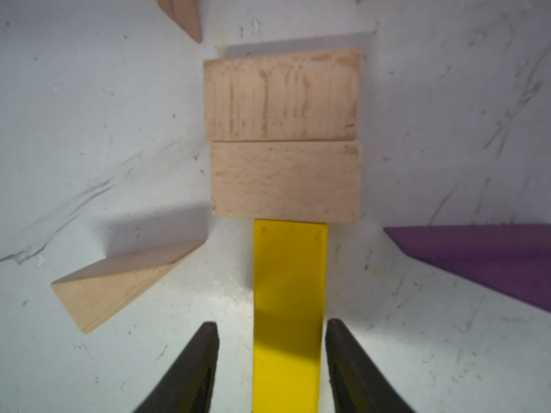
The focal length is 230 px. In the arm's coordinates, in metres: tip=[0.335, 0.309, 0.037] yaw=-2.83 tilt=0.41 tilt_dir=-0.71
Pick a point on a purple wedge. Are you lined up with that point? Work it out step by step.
Purple wedge: at (516, 263)
Where the gripper would land: (274, 325)
Gap right in the picture ~ 0.075 m
Gap up in the picture ~ 0.037 m
Picture right, in the arm's axes = (cos(yaw), sin(yaw)) = (cos(-2.83), sin(-2.83)) = (-0.952, -0.307)
Picture up, in the arm's axes = (-sin(yaw), cos(yaw)) = (0.307, -0.952)
Move = gap right * picture right + gap up * picture up = 0.075 * (-0.952, -0.307) + 0.037 * (0.307, -0.952) = (-0.060, -0.058) m
New position = tip + move = (0.335, 0.309) + (-0.060, -0.058) = (0.275, 0.251) m
Distance to move = sqrt((-0.060)**2 + (-0.058)**2) = 0.083 m
Lined up (within 0.02 m)? 0.083 >= 0.02, so no
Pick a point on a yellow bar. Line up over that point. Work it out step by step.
Yellow bar: at (288, 285)
Where the gripper would land: (274, 325)
Gap right in the picture ~ 0.007 m
Gap up in the picture ~ 0.018 m
Picture right, in the arm's axes = (cos(yaw), sin(yaw)) = (cos(-2.83), sin(-2.83)) = (-0.952, -0.307)
Picture up, in the arm's axes = (-sin(yaw), cos(yaw)) = (0.307, -0.952)
Move = gap right * picture right + gap up * picture up = 0.007 * (-0.952, -0.307) + 0.018 * (0.307, -0.952) = (-0.001, -0.019) m
New position = tip + move = (0.335, 0.309) + (-0.001, -0.019) = (0.334, 0.290) m
Distance to move = sqrt((-0.001)**2 + (-0.019)**2) = 0.019 m
Lined up before moving (within 0.02 m)? 0.019 < 0.02, so yes
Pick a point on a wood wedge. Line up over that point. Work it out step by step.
Wood wedge: at (121, 282)
Where the gripper would land: (274, 325)
Gap right in the picture ~ -0.061 m
Gap up in the picture ~ 0.019 m
Picture right, in the arm's axes = (cos(yaw), sin(yaw)) = (cos(-2.83), sin(-2.83)) = (-0.952, -0.307)
Picture up, in the arm's axes = (-sin(yaw), cos(yaw)) = (0.307, -0.952)
Move = gap right * picture right + gap up * picture up = -0.061 * (-0.952, -0.307) + 0.019 * (0.307, -0.952) = (0.064, 0.001) m
New position = tip + move = (0.335, 0.309) + (0.064, 0.001) = (0.399, 0.310) m
Distance to move = sqrt(0.064**2 + 0.001**2) = 0.064 m
Lined up before moving (within 0.02 m)? 0.064 >= 0.02, so no
